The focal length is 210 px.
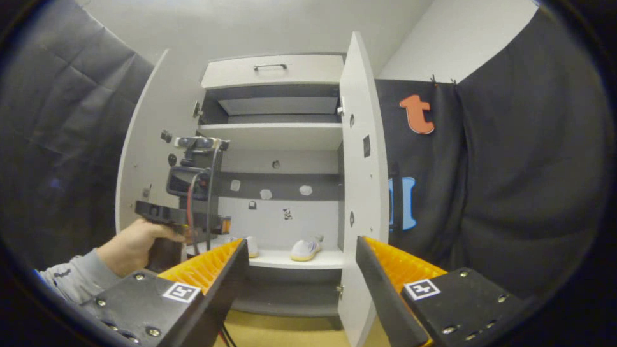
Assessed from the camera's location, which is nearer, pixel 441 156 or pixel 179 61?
pixel 179 61

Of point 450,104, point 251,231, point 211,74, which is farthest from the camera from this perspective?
point 450,104

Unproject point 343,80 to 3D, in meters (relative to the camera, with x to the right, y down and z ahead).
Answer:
(0.110, -0.320, 0.559)

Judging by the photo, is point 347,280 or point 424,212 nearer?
point 347,280

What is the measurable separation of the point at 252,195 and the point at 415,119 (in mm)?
1005

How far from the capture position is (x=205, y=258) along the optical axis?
4.30 inches

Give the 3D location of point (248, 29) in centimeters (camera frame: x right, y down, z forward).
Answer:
(-62.6, -172.4, 159.1)

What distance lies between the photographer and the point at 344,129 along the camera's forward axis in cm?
56.4

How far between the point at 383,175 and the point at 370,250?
179mm

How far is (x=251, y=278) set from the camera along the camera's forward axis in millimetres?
722

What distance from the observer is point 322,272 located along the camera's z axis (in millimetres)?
729

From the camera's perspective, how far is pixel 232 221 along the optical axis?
2.642 ft

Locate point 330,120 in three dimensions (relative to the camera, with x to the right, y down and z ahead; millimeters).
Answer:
(99, -264, 873)

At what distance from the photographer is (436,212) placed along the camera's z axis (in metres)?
0.94

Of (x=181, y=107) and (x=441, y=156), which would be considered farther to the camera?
(x=441, y=156)

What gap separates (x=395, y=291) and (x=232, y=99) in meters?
0.84

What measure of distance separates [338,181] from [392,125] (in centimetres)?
55.3

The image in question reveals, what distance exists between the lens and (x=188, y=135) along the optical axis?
0.54 meters

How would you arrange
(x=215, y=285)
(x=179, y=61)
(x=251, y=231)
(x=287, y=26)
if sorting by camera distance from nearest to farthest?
(x=215, y=285)
(x=179, y=61)
(x=251, y=231)
(x=287, y=26)

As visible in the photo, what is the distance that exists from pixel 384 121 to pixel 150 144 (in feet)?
3.65

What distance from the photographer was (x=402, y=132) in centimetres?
105.5

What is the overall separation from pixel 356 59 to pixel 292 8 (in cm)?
181.0

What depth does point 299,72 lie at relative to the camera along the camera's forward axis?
2.097ft
